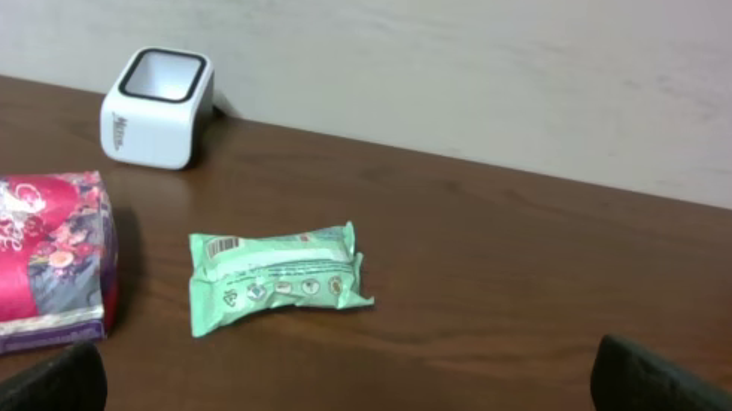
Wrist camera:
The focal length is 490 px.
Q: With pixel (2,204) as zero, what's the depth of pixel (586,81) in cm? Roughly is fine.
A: 28
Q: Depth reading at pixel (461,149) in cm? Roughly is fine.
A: 62
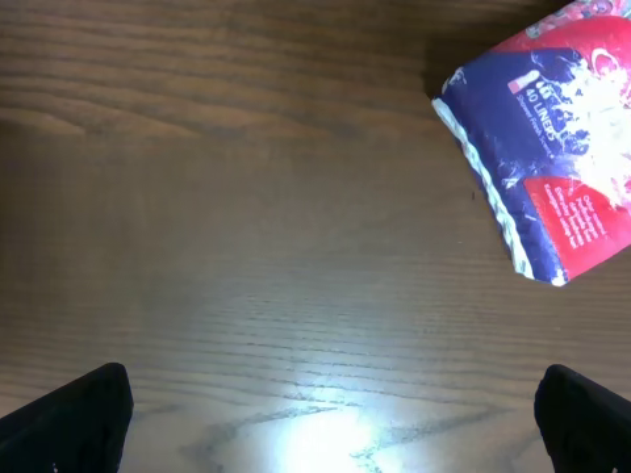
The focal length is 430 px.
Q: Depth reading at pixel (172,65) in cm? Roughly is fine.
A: 28
